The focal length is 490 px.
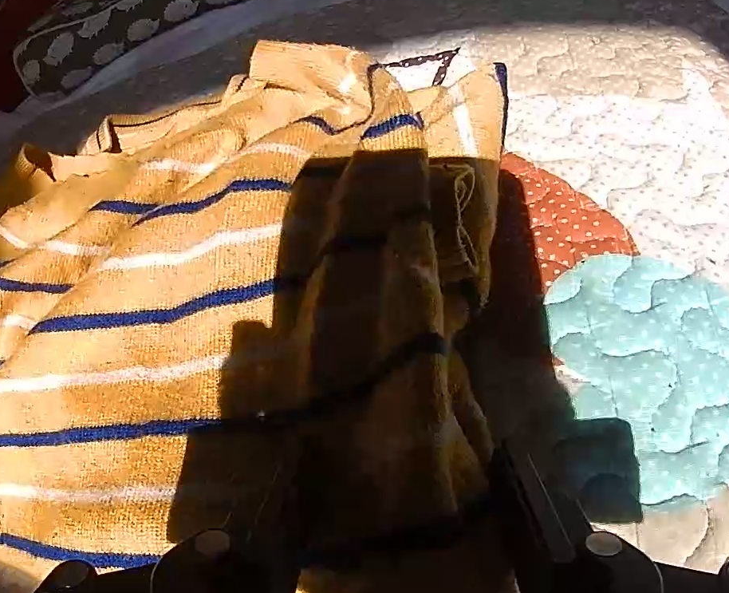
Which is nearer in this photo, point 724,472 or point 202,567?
point 202,567

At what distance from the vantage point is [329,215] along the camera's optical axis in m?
0.154

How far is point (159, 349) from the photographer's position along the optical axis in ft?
0.510

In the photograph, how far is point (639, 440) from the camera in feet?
0.408

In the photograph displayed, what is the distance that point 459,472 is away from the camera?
4.02 inches

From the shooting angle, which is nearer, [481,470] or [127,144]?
[481,470]

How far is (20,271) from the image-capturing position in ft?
0.581

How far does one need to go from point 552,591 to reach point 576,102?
216 mm

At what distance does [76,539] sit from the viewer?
12.7 cm

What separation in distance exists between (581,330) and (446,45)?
0.203m

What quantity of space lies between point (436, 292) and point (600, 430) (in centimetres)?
6.6

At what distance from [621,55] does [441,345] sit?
0.217m

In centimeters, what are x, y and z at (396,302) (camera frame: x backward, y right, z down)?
(-12.2, 0.8, 0.2)

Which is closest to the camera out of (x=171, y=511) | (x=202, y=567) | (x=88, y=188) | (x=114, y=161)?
(x=202, y=567)

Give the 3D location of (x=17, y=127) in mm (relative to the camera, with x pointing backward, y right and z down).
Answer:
(-459, -425, -208)

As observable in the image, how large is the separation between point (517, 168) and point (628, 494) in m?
0.138

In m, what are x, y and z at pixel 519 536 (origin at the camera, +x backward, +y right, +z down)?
(-0.083, 0.029, 0.046)

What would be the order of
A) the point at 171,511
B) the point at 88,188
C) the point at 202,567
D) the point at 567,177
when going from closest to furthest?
the point at 202,567, the point at 171,511, the point at 567,177, the point at 88,188

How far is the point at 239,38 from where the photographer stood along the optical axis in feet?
1.281

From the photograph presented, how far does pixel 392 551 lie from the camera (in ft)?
0.315

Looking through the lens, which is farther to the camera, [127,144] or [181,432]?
[127,144]

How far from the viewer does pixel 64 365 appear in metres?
0.156

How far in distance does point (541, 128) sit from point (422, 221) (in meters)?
0.113
